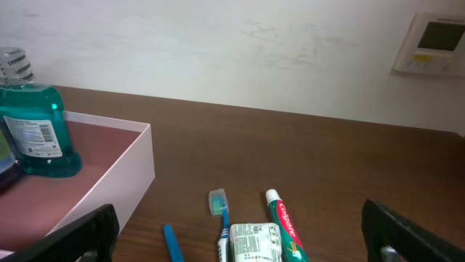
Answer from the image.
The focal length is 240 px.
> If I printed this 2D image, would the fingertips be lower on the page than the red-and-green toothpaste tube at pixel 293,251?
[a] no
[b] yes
a
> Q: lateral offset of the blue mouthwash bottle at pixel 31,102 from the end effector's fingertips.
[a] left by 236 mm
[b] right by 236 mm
a
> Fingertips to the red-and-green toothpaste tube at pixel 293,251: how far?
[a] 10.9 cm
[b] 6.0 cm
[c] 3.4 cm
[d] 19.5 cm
d
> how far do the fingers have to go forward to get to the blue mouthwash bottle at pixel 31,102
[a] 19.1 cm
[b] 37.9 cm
a
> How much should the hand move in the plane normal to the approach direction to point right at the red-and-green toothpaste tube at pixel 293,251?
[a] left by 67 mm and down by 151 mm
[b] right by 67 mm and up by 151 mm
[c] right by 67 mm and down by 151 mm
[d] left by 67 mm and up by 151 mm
c
